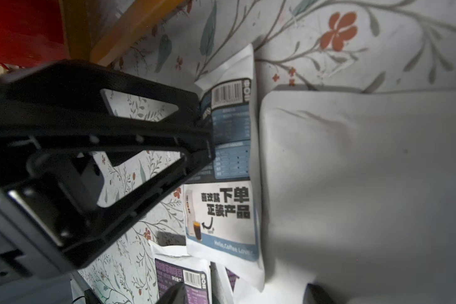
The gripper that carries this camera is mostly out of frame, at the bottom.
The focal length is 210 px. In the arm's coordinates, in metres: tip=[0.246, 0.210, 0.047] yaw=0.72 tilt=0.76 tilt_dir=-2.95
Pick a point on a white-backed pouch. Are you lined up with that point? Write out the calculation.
White-backed pouch: at (394, 188)
Spot straight below the gripper: (279, 271)
Gap right in the image ≈ 0.049 m
Gap up in the image ≈ 0.047 m
Image right, in the arm's axes = (cos(yaw), sin(yaw)) = (cos(0.72), sin(0.72)) = (0.752, 0.659)
Image up, in the arm's axes = (-sin(yaw), cos(yaw)) = (-0.659, 0.752)
Move = gap right * image right + gap up * image up = 0.049 * (0.752, 0.659) + 0.047 * (-0.659, 0.752) = (0.006, 0.068) m
Target = tip + move = (0.246, 0.210) + (0.006, 0.068) = (0.252, 0.278) m
Distance to move = sqrt(0.006^2 + 0.068^2) = 0.068 m
Lined up (within 0.02 m)? 0.068 >= 0.02, so no
